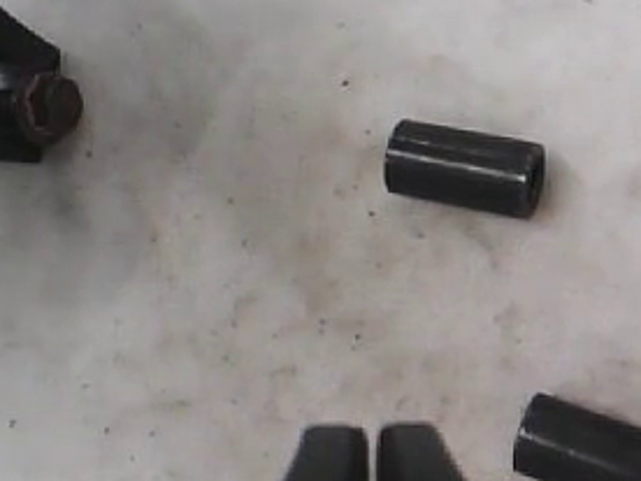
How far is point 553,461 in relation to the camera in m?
0.236

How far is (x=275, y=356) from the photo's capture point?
0.278 metres

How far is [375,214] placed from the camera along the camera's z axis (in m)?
0.272

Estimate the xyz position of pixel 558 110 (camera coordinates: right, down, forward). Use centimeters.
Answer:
(5.5, -3.0, 25.8)

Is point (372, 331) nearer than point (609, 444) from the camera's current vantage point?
No

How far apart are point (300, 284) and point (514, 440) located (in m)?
0.063

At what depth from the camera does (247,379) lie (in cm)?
28.0

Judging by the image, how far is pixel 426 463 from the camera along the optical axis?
10.5 centimetres

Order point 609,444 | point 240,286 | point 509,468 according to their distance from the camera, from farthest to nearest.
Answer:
point 240,286 → point 509,468 → point 609,444

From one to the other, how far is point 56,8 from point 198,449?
0.411ft

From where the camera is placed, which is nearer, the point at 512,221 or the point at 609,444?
the point at 609,444

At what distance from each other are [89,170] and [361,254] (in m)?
0.080

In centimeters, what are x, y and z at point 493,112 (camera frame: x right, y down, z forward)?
(4.1, -3.0, 26.4)

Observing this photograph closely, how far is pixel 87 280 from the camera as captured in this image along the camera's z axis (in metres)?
0.299

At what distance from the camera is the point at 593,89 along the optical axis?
25.6cm

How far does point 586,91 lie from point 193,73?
0.101m

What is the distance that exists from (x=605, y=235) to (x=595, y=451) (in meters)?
0.049

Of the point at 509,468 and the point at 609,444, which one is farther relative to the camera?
the point at 509,468

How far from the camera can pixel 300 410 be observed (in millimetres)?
274

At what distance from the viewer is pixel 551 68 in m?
0.260

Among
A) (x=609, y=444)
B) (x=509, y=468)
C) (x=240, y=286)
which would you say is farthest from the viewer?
(x=240, y=286)

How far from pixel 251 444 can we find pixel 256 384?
1.4 centimetres

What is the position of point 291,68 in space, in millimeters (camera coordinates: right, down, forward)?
(-7, -43, 284)
